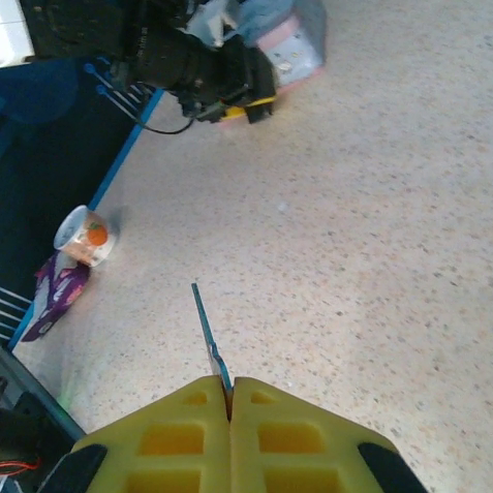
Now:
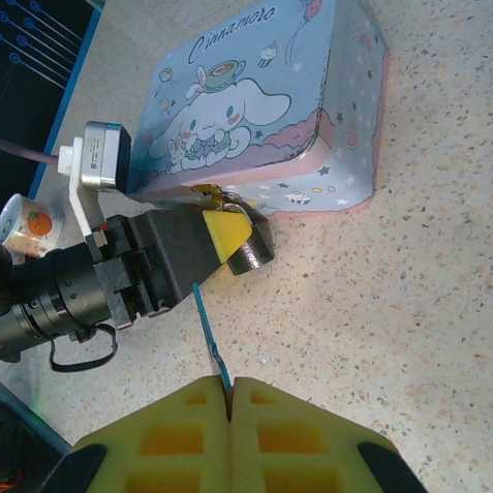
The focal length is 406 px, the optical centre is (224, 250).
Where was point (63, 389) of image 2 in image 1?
[92, 387]
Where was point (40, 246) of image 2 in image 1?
[94, 255]
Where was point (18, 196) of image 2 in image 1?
[83, 207]
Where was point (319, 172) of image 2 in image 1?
moved
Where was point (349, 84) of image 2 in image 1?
moved
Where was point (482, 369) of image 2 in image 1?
[490, 415]
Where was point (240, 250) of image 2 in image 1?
moved
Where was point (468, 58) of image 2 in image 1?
out of view
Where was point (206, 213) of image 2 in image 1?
moved
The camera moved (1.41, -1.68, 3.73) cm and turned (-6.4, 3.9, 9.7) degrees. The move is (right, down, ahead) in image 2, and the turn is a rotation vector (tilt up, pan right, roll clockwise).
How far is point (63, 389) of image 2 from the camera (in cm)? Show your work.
Match in image 1: (92, 387)
Lens distortion: small
Corrected for the turn = (92, 387) rotated by (6.4, -3.9, -9.7) degrees = (87, 363)
Parallax in y = 363 - 389 = -26 px
Pixels from centre = 363 - 250 = 113 px
Depth = (focal length * move down - pixels from centre * move ahead) / parallax = (406 * (-1.68) - 113 * 3.73) / (-26) = (-682.08 - 421.49) / (-26) = -1103.57 / (-26) = 42.4 cm
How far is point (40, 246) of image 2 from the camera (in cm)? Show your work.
Match in image 1: (94, 255)
Lens distortion: small
Corrected for the turn = (94, 255) rotated by (6.4, -3.9, -9.7) degrees = (62, 234)
Parallax in x = 62 - 40 = 22 px
Pixels from centre = 62 - 224 = -162 px
Depth = (focal length * move right - pixels from centre * move ahead) / parallax = (406 * 1.41 - (-162) * 3.73) / 22 = (572.46 - (-604.26)) / 22 = 1176.72 / 22 = 53.5 cm
